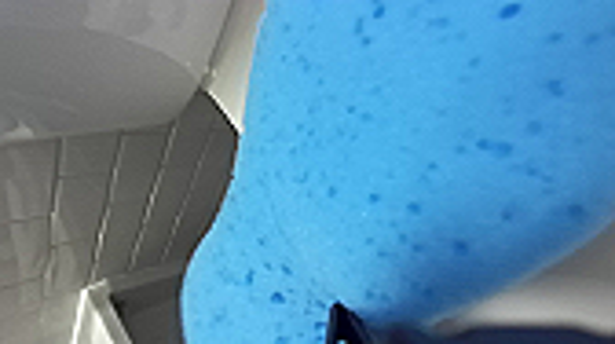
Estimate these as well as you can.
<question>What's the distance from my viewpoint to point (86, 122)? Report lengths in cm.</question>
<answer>28 cm</answer>
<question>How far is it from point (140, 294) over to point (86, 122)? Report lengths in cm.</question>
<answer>63 cm</answer>
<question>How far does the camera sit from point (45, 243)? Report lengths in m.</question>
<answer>0.54 m</answer>
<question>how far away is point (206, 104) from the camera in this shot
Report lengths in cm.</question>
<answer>56 cm</answer>
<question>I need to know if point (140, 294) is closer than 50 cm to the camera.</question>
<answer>No</answer>
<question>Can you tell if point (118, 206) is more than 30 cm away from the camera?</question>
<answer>Yes</answer>
